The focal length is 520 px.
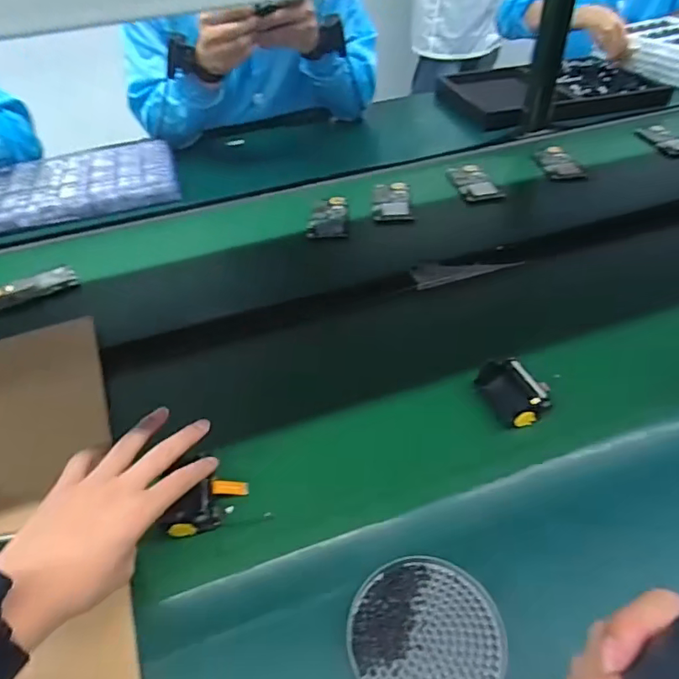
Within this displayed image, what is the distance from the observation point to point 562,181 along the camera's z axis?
0.942 m

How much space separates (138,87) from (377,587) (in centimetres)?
99.0

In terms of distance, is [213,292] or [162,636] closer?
[162,636]

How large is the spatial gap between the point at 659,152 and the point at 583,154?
14.3cm

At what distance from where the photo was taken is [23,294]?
74.7 centimetres

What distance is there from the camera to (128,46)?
39.73 inches

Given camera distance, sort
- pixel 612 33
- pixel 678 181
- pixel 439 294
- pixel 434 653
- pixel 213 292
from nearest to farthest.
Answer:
pixel 434 653 → pixel 439 294 → pixel 213 292 → pixel 678 181 → pixel 612 33

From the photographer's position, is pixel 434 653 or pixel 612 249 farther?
pixel 612 249

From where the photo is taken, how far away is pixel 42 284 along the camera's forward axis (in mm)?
765

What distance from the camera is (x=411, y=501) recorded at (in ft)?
1.754

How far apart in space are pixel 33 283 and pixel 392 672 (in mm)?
703

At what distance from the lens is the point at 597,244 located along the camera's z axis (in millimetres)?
778

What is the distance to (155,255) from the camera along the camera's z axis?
968mm

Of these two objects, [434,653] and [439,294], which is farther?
[439,294]

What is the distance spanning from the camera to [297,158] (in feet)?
3.824

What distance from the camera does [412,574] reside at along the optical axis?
0.425 meters

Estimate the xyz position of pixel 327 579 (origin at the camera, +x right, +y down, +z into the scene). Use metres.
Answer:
(-0.010, 0.201, 0.436)

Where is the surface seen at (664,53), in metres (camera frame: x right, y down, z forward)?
(0.772, -0.680, 1.234)

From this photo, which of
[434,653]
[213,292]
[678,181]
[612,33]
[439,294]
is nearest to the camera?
[434,653]

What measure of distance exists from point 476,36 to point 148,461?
2082mm

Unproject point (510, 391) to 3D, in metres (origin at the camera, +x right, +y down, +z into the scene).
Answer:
(0.186, 0.056, 0.565)

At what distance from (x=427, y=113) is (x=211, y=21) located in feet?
2.083

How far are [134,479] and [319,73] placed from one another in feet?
2.762
